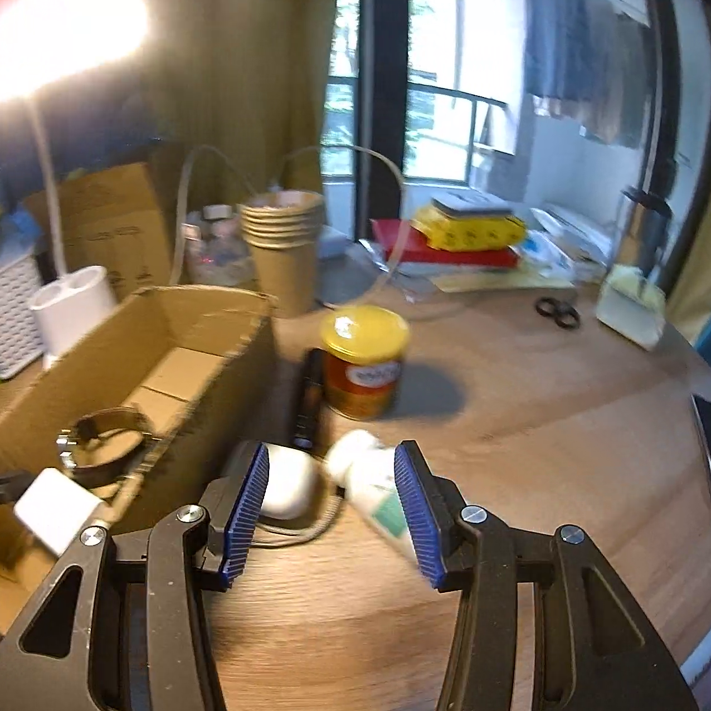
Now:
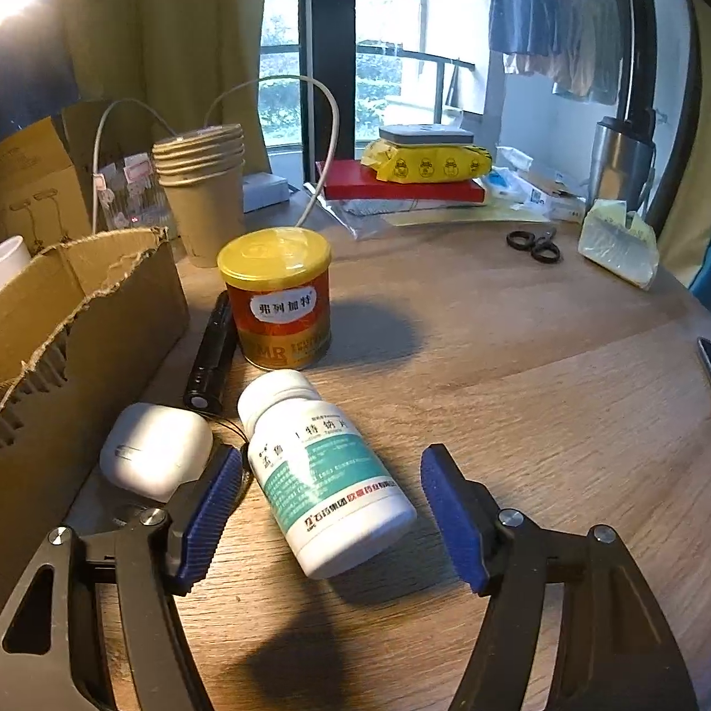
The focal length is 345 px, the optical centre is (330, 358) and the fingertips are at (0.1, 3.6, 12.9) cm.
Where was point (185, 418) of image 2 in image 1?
[297, 456]
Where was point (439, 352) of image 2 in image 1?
[479, 409]
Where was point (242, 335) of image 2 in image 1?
[332, 390]
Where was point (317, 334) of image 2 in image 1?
[392, 393]
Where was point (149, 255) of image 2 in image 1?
[265, 323]
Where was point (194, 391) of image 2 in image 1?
[298, 434]
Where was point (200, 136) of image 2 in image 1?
[287, 208]
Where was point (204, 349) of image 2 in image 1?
[299, 399]
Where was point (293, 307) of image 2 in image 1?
[381, 376]
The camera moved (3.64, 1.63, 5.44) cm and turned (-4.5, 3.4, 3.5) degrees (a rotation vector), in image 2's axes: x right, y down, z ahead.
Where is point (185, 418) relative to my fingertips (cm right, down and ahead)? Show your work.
Same point in image 1: (297, 456)
Lens distortion: too large to triangulate
Depth: about 14.1 cm
Right of the camera: about -6.4 cm
Down from the camera: about 2.6 cm
From the fingertips = (right, down, depth) - fingertips = (-6.4, 2.6, 14.1) - (0.1, 3.6, 12.9) = (-6.5, -1.0, 1.2) cm
Would the fingertips close on that exact spot? no
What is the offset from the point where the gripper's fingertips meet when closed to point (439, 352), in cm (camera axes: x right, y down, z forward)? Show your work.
Same point in image 1: (479, 409)
Lens distortion: too large to triangulate
Depth: about 19.3 cm
Right of the camera: about 6.4 cm
Down from the camera: about -0.3 cm
From the fingertips = (right, down, depth) - fingertips = (6.4, -0.3, 19.3) - (0.1, 3.6, 12.9) = (6.3, -3.9, 6.4) cm
Would the fingertips close on that exact spot? no
